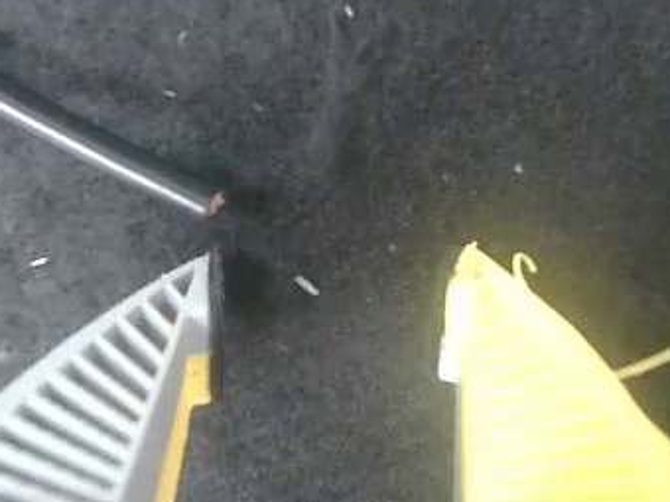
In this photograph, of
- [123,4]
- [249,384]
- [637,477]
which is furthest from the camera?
[249,384]

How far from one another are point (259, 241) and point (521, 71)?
0.137 ft

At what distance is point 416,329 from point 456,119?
0.031 m

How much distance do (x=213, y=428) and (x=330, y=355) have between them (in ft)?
0.065

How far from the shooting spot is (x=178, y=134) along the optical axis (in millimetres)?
116

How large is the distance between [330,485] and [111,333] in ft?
0.157

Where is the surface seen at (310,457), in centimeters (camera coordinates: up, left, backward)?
(-3.0, 0.4, -13.5)

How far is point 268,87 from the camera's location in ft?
0.378

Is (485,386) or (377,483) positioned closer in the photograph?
(485,386)

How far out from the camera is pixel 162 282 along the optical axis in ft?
0.376

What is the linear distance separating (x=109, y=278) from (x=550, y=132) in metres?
0.063

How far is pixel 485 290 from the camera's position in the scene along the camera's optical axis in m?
0.113

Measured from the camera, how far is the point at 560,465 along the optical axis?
8.7 centimetres

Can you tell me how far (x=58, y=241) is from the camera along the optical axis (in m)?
0.120

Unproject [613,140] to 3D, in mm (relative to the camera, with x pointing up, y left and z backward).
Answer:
(15, -38, -122)

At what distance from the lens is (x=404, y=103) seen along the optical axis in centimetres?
11.8

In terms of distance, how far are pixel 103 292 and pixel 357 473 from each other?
46mm

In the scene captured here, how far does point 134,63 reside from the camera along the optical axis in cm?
11.2

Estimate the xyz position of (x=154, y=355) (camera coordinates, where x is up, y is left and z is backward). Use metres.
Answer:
(-0.012, 0.020, -0.101)

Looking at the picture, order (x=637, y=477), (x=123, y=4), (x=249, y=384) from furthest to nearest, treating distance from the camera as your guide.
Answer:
1. (x=249, y=384)
2. (x=123, y=4)
3. (x=637, y=477)

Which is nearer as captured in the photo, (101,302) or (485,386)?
(485,386)

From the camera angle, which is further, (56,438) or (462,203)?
(462,203)

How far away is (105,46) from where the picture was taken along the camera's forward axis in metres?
0.111
